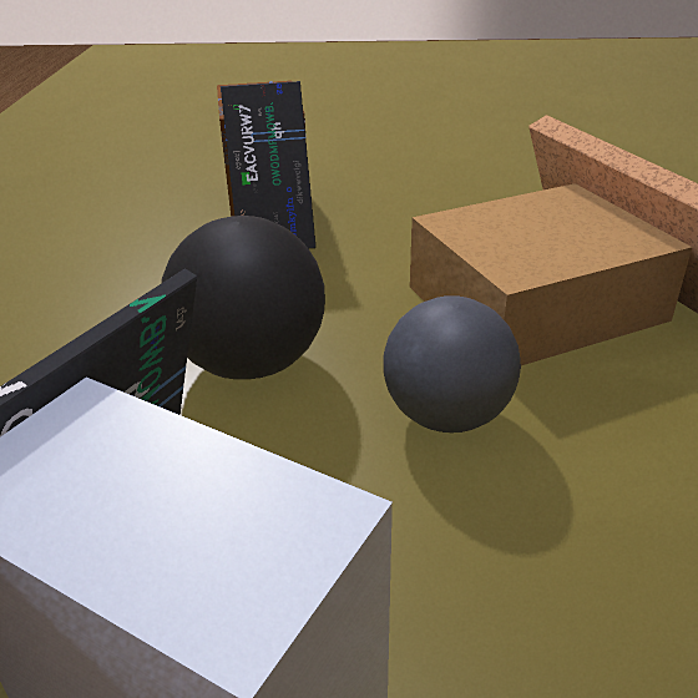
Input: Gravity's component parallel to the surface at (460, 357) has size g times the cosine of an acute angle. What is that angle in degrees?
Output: 40
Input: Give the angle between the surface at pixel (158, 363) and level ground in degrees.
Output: 73
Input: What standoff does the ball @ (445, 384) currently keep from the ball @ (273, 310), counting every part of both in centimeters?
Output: 3.4
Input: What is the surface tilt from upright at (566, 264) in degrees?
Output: 90
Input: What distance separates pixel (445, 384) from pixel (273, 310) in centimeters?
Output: 7.8
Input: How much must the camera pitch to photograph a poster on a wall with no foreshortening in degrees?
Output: 35
